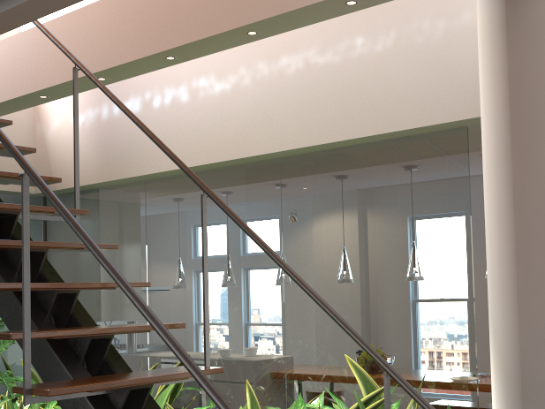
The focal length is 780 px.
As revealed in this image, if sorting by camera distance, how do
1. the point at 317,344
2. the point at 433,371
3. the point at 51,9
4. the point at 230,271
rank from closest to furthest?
the point at 51,9 < the point at 433,371 < the point at 317,344 < the point at 230,271

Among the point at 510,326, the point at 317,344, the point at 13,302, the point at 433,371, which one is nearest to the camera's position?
the point at 510,326

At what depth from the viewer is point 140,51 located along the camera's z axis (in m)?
4.17

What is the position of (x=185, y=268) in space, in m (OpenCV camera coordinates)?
(-0.58, 0.43, 5.14)

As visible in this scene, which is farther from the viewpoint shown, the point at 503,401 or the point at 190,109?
the point at 190,109

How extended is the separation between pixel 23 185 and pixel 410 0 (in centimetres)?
238

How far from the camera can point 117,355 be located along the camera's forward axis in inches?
114

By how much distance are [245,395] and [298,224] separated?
3.63 feet

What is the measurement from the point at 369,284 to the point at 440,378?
2.07 feet

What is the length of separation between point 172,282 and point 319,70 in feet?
5.80

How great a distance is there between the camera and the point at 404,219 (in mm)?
4126

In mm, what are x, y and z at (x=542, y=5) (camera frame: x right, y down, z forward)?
(945, -693, 2791)

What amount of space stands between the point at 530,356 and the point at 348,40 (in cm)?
217

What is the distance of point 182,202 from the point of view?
520 cm

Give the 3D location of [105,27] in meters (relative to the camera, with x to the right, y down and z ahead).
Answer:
(-0.92, -0.97, 4.37)

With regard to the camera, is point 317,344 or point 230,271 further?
point 230,271

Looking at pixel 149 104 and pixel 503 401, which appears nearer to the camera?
pixel 503 401

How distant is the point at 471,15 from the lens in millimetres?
3812

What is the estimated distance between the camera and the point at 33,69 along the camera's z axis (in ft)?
15.7

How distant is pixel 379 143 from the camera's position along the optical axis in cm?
426

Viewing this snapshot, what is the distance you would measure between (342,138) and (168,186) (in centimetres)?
152

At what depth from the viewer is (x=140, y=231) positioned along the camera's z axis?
5446mm

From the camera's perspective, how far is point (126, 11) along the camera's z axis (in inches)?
168
